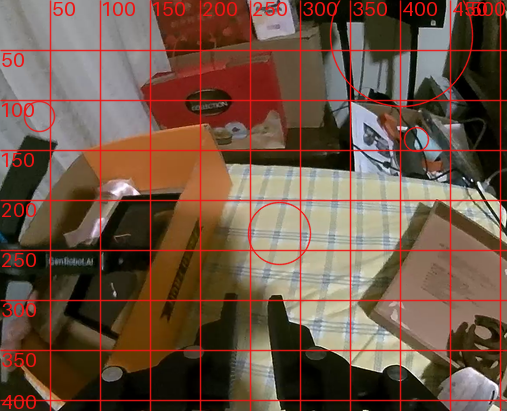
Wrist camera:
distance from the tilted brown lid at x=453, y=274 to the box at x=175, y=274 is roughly 26.4 centimeters
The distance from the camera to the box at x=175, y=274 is 20.8 centimeters.
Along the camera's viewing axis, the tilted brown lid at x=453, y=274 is 20.5 centimeters out.
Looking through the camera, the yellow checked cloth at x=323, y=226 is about 28.0 centimeters away.
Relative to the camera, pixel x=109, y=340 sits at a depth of 23.5 centimeters.
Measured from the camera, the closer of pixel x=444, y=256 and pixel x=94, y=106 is pixel x=444, y=256.
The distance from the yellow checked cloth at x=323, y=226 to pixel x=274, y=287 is 8.5 centimeters.
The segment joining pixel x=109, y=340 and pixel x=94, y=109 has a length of 42.3 centimeters.
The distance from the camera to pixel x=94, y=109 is 43.5 centimeters.
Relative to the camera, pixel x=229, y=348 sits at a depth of 7.8 centimeters.
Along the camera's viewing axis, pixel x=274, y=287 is 24.5 centimeters out.
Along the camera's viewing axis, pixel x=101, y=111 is 44.9 centimeters out.
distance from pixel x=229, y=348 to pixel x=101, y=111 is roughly 53.1 centimeters
